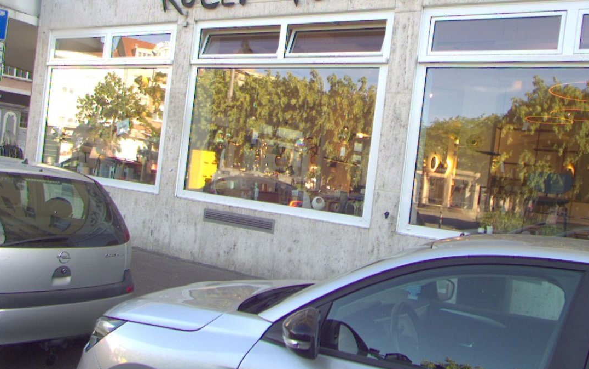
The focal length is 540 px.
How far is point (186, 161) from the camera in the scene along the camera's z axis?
8.29 meters

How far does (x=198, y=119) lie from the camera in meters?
8.53

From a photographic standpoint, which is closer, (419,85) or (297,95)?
(419,85)

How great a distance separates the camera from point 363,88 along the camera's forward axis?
14.4m

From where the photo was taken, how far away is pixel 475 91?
1135 centimetres

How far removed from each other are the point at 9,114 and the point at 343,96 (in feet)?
65.1

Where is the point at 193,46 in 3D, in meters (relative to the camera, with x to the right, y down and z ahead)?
(-1.54, -2.02, 8.33)

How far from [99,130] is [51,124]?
111 centimetres

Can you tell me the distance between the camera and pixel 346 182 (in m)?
13.0

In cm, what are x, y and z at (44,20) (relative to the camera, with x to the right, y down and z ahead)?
(-471, -298, 1031)

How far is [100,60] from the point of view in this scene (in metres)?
11.2

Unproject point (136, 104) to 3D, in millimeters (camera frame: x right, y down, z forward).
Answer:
(-4456, -2156, 15410)

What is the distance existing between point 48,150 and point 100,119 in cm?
134

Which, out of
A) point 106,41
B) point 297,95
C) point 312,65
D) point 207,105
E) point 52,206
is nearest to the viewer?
point 52,206

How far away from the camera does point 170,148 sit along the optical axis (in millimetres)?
8440

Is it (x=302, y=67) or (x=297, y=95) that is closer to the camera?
(x=302, y=67)

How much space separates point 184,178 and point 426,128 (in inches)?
147

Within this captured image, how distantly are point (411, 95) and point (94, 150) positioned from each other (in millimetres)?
6192

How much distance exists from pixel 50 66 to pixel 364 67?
6454mm

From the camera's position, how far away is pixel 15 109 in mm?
25984

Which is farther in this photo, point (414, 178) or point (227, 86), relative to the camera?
point (227, 86)

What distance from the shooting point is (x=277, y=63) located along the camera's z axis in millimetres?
7392

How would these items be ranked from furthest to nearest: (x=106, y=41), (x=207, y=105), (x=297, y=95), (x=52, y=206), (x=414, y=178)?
1. (x=297, y=95)
2. (x=106, y=41)
3. (x=207, y=105)
4. (x=414, y=178)
5. (x=52, y=206)
